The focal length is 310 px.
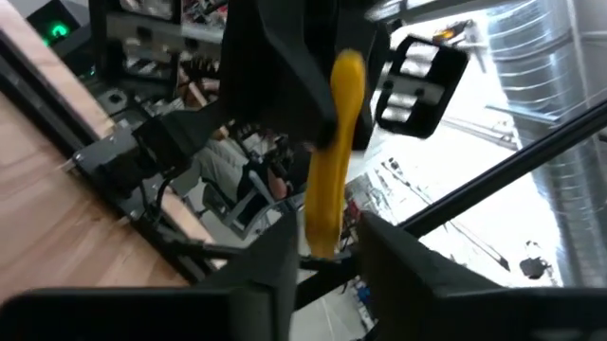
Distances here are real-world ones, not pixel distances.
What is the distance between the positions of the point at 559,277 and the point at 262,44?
413.1 centimetres

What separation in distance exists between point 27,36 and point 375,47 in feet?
2.044

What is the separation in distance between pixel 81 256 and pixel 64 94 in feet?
0.965

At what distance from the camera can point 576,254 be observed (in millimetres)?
2682

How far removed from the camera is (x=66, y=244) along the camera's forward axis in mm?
362

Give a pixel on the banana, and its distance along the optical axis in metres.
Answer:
(321,236), 0.120 metres

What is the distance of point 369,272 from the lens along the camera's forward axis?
90 millimetres

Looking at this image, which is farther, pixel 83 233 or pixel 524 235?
pixel 524 235

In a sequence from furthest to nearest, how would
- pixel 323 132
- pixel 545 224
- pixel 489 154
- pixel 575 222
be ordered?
pixel 489 154
pixel 545 224
pixel 575 222
pixel 323 132

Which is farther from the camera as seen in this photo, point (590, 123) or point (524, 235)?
point (524, 235)

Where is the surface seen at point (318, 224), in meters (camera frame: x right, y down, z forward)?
(0.005, 0.020, 0.121)

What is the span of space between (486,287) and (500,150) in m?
3.813

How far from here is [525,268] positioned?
369.0 cm

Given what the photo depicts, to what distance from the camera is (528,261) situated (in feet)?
11.958

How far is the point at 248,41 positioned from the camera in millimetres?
133

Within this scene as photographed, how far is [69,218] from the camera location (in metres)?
0.386

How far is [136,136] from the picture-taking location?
0.463 meters

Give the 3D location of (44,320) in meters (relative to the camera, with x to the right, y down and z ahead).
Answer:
(-0.031, 0.017, 0.036)
